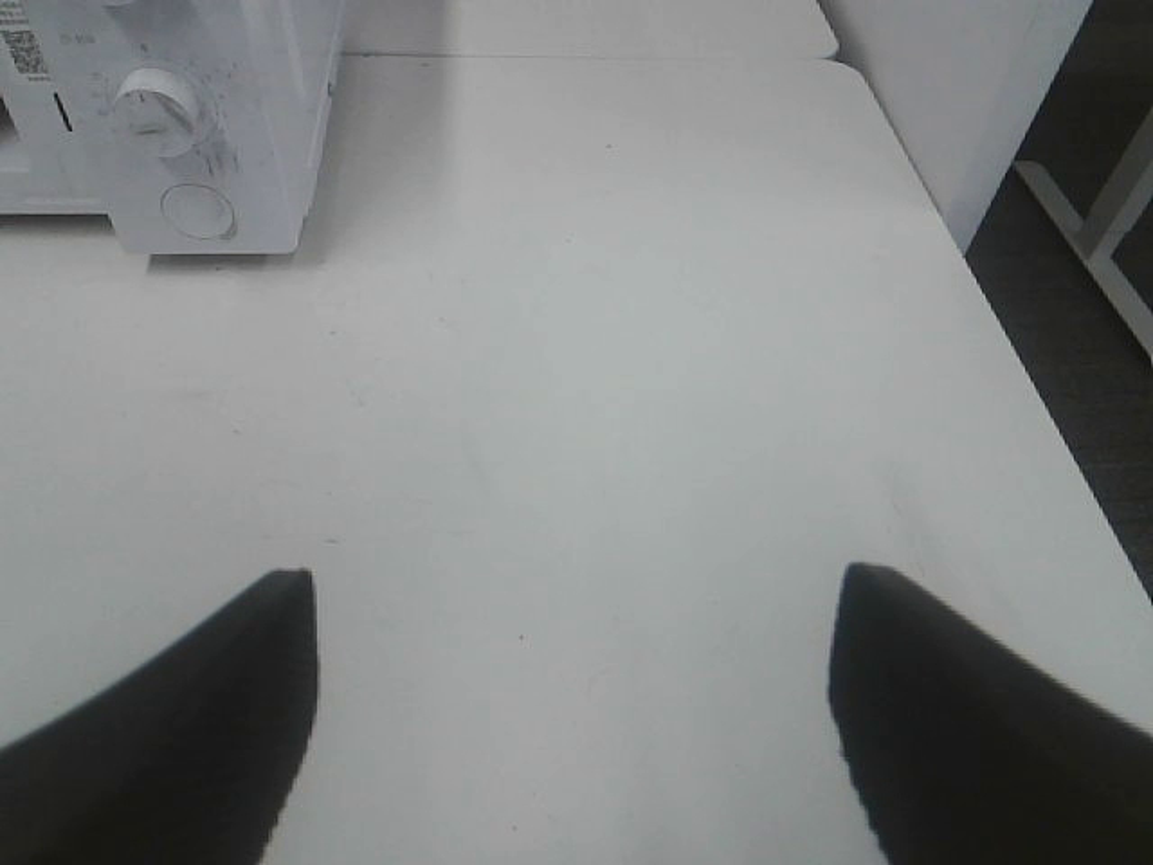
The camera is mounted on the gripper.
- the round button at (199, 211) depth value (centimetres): 47.6
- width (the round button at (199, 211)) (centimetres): 3.6
